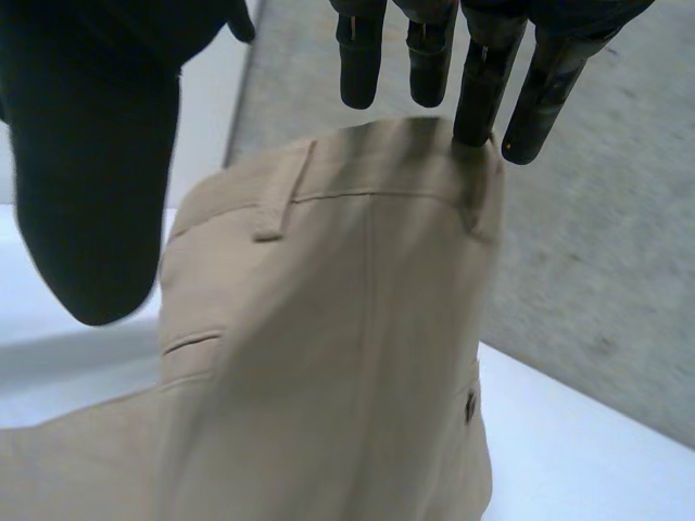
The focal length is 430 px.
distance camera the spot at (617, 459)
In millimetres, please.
438 millimetres
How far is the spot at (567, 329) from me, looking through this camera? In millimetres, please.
586 millimetres
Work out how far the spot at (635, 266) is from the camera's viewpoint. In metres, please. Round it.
0.54 metres
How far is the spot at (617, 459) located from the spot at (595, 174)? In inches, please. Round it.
13 inches
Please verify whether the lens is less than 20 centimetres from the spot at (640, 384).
Nope
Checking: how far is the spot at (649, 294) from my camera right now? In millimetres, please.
530 millimetres
